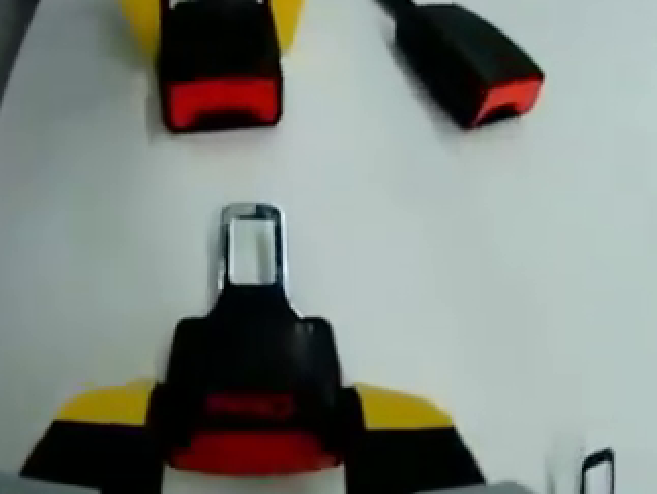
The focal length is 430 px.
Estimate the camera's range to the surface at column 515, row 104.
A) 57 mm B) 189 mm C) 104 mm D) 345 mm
B)
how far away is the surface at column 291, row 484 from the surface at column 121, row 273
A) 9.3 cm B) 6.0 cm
A)
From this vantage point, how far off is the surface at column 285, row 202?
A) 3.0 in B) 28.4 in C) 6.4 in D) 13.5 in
C)
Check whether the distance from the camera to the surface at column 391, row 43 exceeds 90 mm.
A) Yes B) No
A)
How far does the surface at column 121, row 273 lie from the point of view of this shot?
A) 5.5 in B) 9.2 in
A)
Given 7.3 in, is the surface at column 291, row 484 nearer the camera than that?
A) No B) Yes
B)
